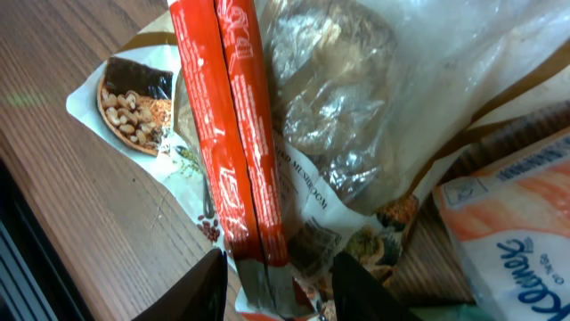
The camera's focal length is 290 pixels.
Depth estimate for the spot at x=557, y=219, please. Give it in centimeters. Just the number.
7.2
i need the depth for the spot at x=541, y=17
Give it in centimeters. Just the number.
7.4
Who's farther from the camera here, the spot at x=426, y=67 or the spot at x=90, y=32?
spot at x=90, y=32
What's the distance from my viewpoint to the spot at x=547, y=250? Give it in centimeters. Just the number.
7.6
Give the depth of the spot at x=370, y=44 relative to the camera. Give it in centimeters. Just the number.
8.6
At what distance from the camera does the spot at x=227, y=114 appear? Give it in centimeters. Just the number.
8.2
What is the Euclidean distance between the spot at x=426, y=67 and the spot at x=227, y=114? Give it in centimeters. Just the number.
6.0
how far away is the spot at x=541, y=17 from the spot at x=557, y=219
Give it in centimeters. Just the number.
5.2
